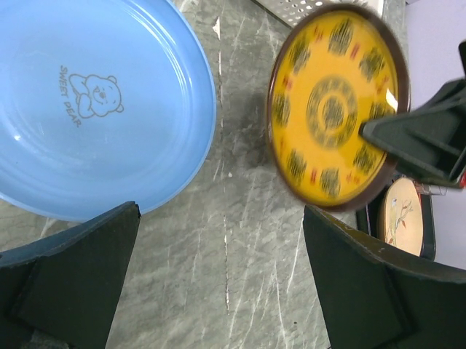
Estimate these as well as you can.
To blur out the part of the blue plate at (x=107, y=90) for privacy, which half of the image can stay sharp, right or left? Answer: right
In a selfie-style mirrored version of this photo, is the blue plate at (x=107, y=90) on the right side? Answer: yes
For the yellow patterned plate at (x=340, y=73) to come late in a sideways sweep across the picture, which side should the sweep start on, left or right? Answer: left
